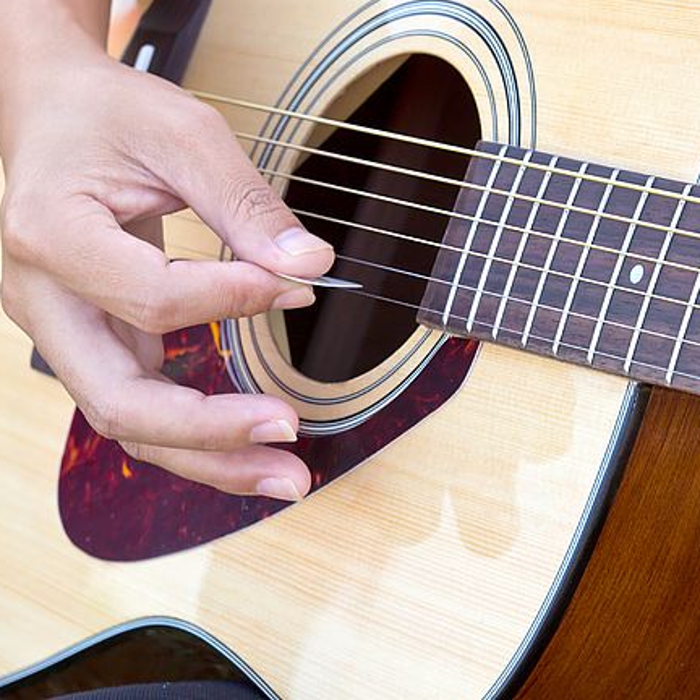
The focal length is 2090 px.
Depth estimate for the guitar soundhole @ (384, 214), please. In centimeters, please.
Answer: About 63.5 cm from the camera.
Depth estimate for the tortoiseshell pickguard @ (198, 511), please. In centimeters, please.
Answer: About 63.1 cm from the camera.
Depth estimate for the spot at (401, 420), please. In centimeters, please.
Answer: About 58.0 cm from the camera.
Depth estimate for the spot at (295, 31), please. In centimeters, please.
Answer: About 67.2 cm from the camera.
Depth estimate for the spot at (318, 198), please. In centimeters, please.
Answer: About 65.3 cm from the camera.
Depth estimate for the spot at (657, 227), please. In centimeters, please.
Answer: About 53.6 cm from the camera.
